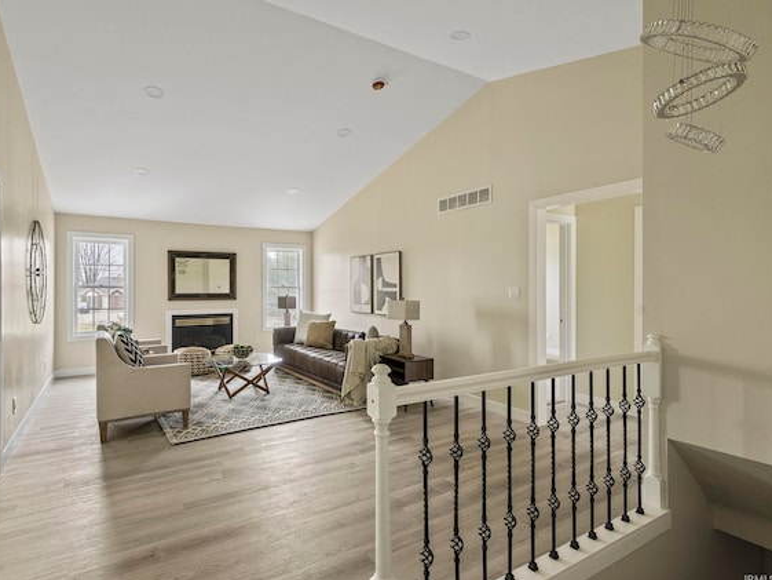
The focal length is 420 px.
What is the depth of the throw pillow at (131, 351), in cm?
402.1
